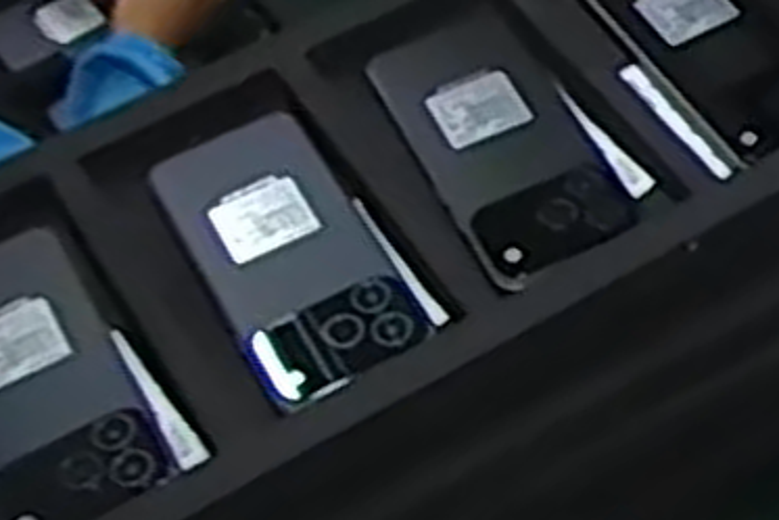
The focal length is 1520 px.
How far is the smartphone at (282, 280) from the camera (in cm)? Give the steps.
Edges: (231, 130), (366, 371)
Actual size parallel to the image plane ≈ 12.0 cm
Size in pixels = √((366 - 231)² + (371 - 130)²) = 276 px
Depth = focal length · actual size / size in pixels = 1520 · 12.0 / 276 = 66.1 cm
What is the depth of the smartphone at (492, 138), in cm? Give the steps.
Edges: (441, 29), (580, 252)
Actual size parallel to the image plane ≈ 12.0 cm
Size in pixels = √((580 - 441)² + (252 - 29)²) = 263 px
Depth = focal length · actual size / size in pixels = 1520 · 12.0 / 263 = 69.4 cm
